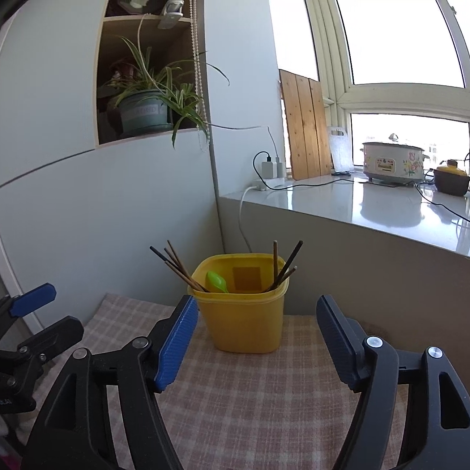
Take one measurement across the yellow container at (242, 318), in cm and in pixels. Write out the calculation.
Real size ≈ 17.1 cm
Edges: (238, 253), (238, 353)
Size in pixels = 353 − 253 = 100 px
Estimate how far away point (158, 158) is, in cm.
49.1
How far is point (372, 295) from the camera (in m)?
0.357
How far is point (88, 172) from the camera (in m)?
0.381
